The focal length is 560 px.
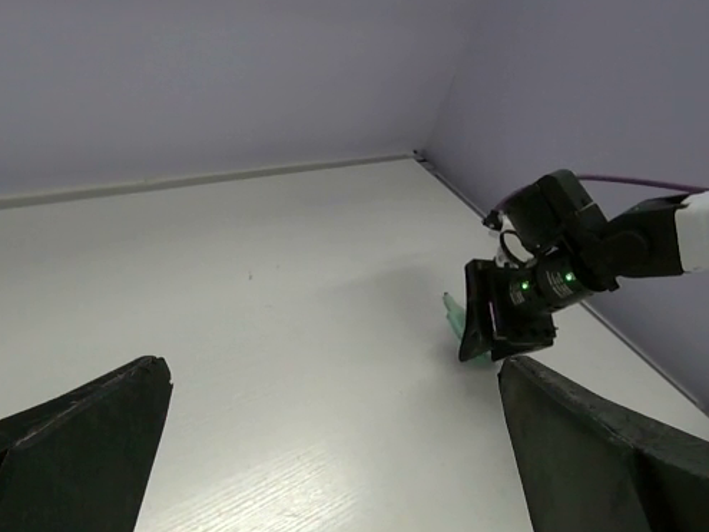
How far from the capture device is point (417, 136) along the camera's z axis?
107.3cm

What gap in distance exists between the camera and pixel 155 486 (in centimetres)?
44.9

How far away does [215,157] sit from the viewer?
821 mm

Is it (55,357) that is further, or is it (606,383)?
(606,383)

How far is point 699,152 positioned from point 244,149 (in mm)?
628

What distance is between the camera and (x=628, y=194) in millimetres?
827

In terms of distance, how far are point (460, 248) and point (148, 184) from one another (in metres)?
0.459

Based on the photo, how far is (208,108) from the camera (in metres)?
0.761

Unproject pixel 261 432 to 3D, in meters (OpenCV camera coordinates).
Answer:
(-0.088, 0.156, 0.517)

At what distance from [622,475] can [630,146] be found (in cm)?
83.8

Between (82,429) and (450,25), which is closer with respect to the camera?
(82,429)

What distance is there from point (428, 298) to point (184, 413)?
0.362 m

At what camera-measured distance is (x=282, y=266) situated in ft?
2.323

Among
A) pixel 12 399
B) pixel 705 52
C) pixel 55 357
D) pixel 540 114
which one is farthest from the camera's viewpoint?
pixel 540 114

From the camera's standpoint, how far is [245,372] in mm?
565

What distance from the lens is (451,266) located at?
822 mm

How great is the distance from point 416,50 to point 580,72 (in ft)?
0.840

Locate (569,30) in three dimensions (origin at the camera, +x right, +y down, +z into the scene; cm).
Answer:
(31.9, -34.8, 85.1)

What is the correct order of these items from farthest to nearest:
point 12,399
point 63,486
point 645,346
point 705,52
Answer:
point 645,346 → point 705,52 → point 12,399 → point 63,486

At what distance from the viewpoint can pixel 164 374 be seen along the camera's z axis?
0.485 ft

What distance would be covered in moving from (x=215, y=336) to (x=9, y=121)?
0.329 metres

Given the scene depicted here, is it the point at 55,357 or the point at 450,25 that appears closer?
the point at 55,357

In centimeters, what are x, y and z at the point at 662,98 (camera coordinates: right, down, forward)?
(41.7, -22.6, 76.8)
